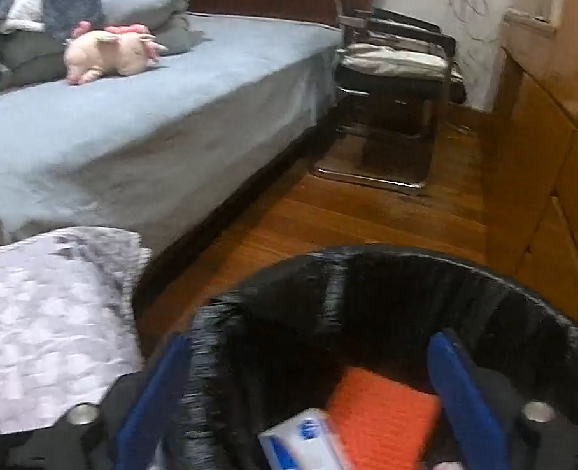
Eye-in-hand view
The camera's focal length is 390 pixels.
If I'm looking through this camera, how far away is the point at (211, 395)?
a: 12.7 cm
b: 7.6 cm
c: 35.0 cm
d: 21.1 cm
d
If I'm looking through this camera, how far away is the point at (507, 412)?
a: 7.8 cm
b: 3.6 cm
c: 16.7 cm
a
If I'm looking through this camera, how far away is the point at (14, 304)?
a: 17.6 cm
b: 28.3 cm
b
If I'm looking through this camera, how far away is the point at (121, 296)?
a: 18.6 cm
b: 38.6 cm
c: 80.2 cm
b
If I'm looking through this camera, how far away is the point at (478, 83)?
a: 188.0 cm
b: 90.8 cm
a
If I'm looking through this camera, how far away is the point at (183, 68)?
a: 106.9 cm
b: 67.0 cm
a
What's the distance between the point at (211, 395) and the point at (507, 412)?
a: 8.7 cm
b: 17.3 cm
b
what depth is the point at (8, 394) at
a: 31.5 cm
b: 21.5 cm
b
